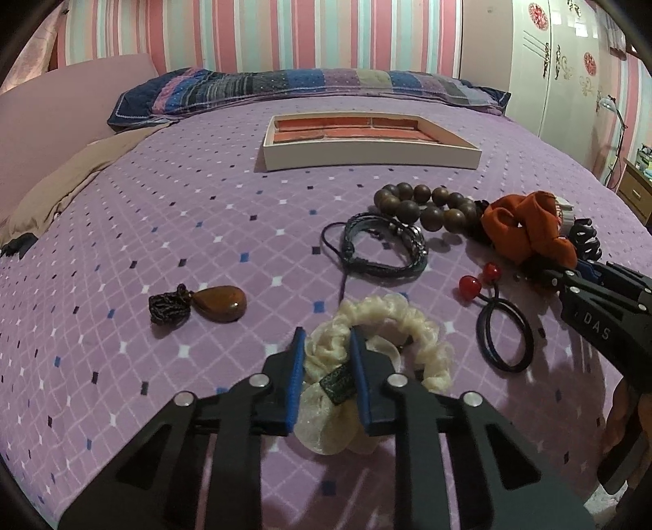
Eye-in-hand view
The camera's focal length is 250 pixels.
does the purple bedspread located at x=163, y=204 exceed 100 mm in distance from the camera
Yes.
Point x=199, y=378 and the purple bedspread located at x=163, y=204: distance? Tell me briefly.
Around 227 mm, point to point.
Guess how far the cream scrunchie located at x=379, y=326 is from the lens. Tell me briefly.
That's 119 mm.
Need to know the nearer one: point x=199, y=378 or point x=289, y=266. Tell me briefly.
Closer: point x=199, y=378
Quick sanity check: point x=441, y=278 more than 90 mm out from the camera?
Yes.
